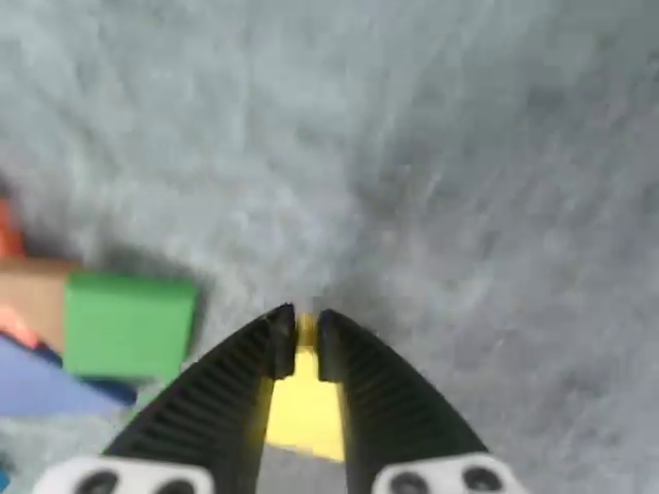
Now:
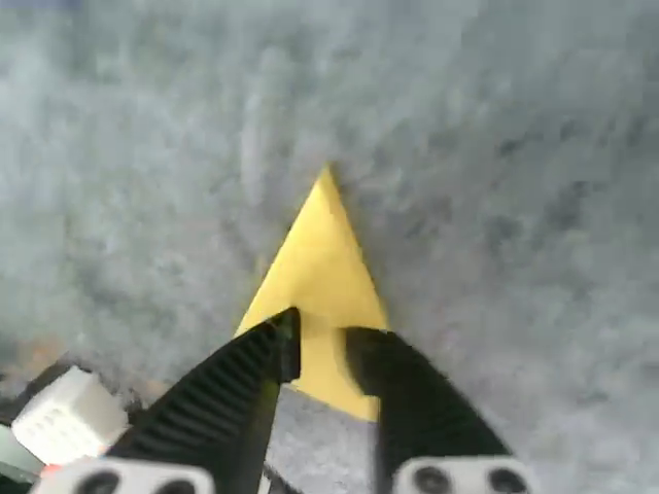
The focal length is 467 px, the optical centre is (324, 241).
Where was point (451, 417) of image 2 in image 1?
on the gripper
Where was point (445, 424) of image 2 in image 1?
on the gripper
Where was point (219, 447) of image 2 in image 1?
on the gripper
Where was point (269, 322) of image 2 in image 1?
on the gripper
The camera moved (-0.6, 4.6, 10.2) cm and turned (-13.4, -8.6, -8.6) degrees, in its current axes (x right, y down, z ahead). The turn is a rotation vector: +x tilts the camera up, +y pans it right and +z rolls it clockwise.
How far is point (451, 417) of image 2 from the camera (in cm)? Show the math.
Same point in image 1: it moves with the camera, so can't triangulate
Depth by eye ≈ 8.8 cm
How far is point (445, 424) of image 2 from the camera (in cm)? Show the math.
Same point in image 1: it moves with the camera, so can't triangulate
Depth by eye ≈ 8.6 cm
